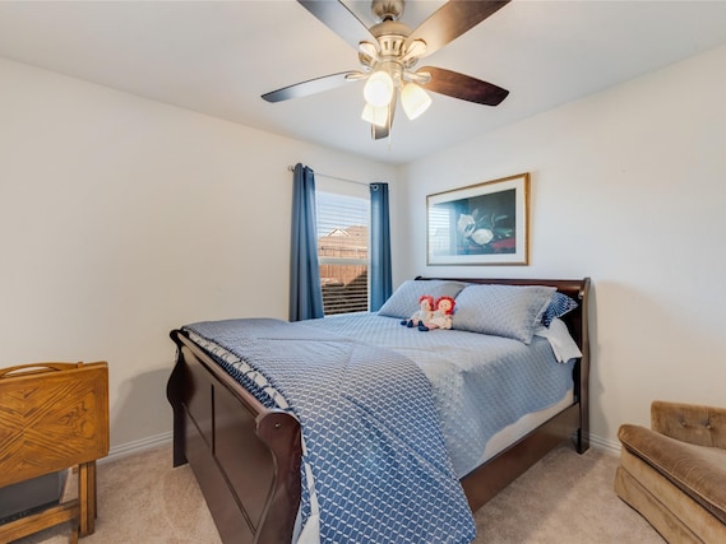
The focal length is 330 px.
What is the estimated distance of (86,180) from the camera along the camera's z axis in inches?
86.3

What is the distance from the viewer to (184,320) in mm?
2522

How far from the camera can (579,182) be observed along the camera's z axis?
2.31 meters

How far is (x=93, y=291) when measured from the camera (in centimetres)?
221

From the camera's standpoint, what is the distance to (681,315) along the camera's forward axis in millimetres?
1884

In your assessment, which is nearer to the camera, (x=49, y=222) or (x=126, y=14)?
(x=126, y=14)

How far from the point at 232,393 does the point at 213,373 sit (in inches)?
10.6

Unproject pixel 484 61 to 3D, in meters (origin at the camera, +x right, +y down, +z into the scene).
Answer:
(0.71, -1.22, 1.90)

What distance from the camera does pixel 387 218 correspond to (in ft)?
11.7

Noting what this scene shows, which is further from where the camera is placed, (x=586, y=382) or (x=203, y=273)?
(x=203, y=273)

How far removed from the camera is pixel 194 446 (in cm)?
183

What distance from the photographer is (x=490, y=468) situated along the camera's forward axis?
4.86ft

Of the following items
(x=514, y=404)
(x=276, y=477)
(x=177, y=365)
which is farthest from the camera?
(x=177, y=365)

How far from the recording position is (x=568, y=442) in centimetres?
227

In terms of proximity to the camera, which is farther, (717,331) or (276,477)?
(717,331)

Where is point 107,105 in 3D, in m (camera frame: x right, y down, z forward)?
(-1.68, -1.11, 2.25)

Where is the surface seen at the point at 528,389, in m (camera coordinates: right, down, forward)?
(0.89, 0.63, 1.74)

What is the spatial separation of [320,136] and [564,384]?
2684 millimetres

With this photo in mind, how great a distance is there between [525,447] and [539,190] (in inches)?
72.7

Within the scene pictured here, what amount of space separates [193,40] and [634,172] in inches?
106

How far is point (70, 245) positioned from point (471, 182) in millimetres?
3049

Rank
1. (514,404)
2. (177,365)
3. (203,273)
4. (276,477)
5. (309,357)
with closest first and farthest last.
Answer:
(276,477) < (309,357) < (514,404) < (177,365) < (203,273)

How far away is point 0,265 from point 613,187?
3772 mm
